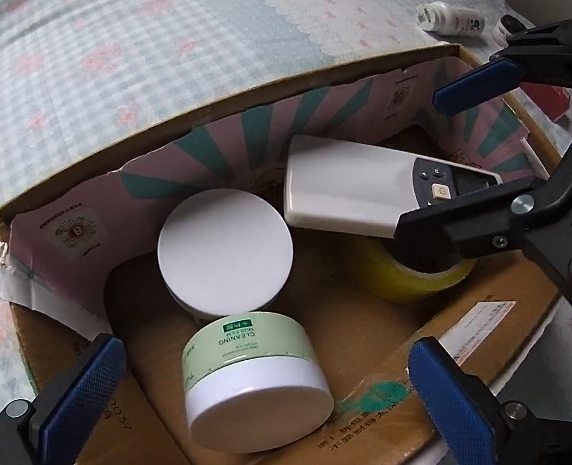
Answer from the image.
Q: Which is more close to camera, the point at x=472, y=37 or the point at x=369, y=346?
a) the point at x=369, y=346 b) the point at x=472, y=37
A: a
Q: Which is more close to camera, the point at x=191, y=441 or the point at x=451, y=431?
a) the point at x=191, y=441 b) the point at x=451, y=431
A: b
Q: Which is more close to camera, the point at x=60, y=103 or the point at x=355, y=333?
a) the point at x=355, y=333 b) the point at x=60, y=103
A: a
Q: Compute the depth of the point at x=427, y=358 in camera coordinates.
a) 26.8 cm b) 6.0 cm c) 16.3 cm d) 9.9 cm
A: d
